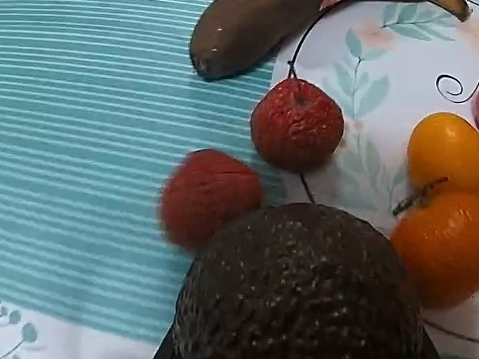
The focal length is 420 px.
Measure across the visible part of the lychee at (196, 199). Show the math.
Real size ≈ 3.0 cm
Edge pixels: (160, 225), (246, 165)
Size in the image = √((246 − 160)² + (225 − 165)²) = 105 px
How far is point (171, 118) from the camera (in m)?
0.151
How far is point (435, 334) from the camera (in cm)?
14.1
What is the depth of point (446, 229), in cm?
11.7
